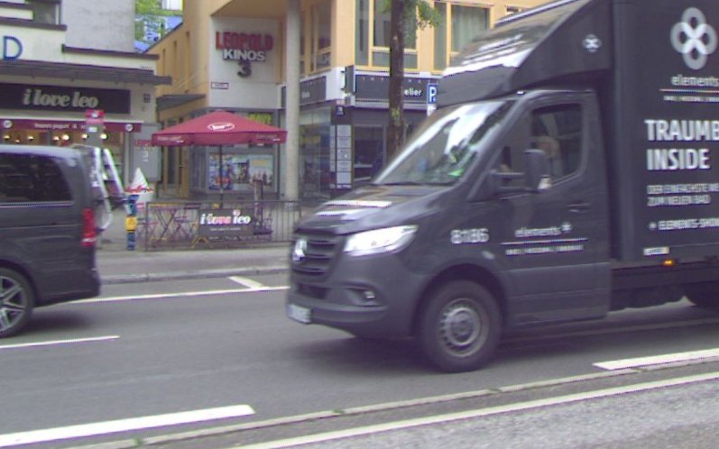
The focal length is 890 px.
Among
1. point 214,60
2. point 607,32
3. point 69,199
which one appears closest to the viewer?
point 607,32

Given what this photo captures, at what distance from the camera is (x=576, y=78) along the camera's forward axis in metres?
7.59

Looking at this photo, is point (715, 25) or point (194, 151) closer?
point (715, 25)

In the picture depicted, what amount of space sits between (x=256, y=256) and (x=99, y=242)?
6176 mm

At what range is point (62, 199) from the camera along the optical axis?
30.1 ft

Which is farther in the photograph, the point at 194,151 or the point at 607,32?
the point at 194,151

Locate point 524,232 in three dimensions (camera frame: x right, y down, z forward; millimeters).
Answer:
(1321, 59, 7043)

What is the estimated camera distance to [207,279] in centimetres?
1325

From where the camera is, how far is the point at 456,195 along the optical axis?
7062 mm

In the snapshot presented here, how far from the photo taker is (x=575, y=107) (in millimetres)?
7456

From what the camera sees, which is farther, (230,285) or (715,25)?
(230,285)

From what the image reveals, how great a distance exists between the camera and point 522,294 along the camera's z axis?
7235 mm

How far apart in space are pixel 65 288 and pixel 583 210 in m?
5.34

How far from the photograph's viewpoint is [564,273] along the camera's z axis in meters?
7.27

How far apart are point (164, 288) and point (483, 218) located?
641 centimetres

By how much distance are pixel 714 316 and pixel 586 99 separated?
9.65 feet

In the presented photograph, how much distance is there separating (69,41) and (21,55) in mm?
3366

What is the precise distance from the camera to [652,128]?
302 inches

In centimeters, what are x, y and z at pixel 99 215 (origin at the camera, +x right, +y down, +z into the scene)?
(-266, -11, 941)

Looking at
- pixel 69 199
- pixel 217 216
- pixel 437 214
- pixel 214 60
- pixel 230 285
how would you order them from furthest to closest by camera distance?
pixel 214 60
pixel 217 216
pixel 230 285
pixel 69 199
pixel 437 214

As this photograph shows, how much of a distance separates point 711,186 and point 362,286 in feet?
10.6

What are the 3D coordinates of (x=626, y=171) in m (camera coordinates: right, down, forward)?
(2.32, -0.44, 7.54)

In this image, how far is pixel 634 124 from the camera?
7651 mm
